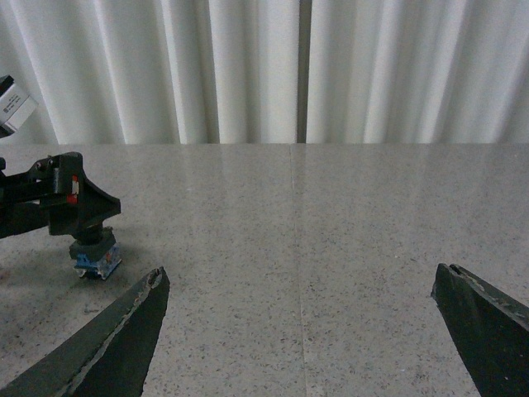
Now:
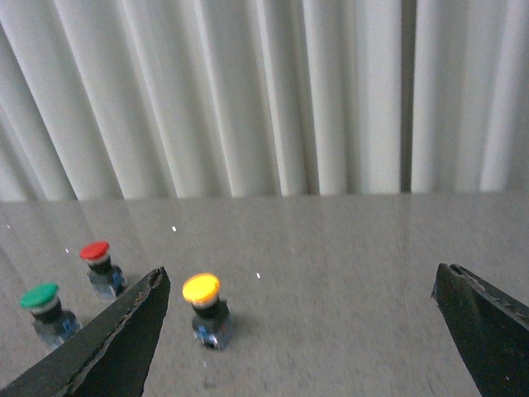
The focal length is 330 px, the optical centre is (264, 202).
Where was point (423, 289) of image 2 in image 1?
[311, 216]
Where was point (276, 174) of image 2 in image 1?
[175, 123]
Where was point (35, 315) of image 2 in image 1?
out of view
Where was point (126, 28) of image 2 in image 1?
out of view
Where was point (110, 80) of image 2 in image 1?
out of view
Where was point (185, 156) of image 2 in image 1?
[68, 96]
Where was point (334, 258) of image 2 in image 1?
[230, 194]
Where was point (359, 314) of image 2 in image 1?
[253, 238]
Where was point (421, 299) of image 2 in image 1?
[309, 224]
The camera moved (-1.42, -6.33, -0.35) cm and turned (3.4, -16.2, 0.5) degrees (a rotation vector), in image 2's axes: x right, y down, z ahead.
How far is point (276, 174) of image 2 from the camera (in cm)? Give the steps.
Same point in image 1: (175, 123)
Lens distortion: small
With the camera's turn undone = (175, 123) rotated by (-3.4, 16.2, -0.5) degrees = (270, 146)
Parallax in y = 146 − 174 = -28 px
Pixels from centre = 146 − 202 = -56 px
Depth = (focal length × move down − pixels from centre × move ahead) ÷ parallax = (330 × (-6.33) − (-56) × (-0.35)) ÷ (-28) = (-2088.9 − 19.6) ÷ (-28) = -2108.5 ÷ (-28) = 75.3 cm
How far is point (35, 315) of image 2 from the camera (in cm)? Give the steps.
Same point in image 1: out of view, so can't triangulate
Depth by eye ≈ 36.1 cm
